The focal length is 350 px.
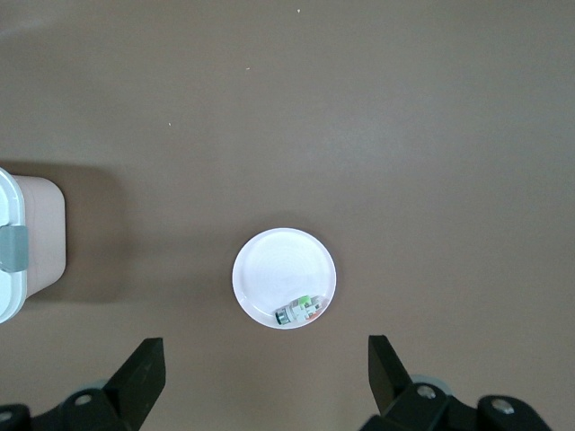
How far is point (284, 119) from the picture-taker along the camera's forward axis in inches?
23.76

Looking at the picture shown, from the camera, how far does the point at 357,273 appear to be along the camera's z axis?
0.629 metres

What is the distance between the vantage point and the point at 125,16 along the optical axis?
0.590 metres

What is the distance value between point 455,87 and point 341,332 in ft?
1.566

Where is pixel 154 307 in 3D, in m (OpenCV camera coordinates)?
(-0.249, 0.168, 0.641)

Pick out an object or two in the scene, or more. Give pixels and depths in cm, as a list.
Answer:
- pink plate (285, 279): 63.3 cm

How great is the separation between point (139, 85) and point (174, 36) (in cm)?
10.4

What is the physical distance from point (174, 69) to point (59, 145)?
0.248 m

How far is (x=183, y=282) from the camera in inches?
25.05

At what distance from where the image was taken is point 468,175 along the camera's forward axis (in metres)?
0.608

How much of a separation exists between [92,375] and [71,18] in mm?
648

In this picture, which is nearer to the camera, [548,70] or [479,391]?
[548,70]

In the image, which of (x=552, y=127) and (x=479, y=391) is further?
(x=479, y=391)

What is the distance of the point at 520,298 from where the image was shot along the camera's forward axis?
2.062 feet

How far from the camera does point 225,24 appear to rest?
588 millimetres

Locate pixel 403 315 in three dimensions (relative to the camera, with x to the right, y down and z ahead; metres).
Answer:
(0.210, 0.181, 0.635)

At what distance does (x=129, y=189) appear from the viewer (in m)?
0.620
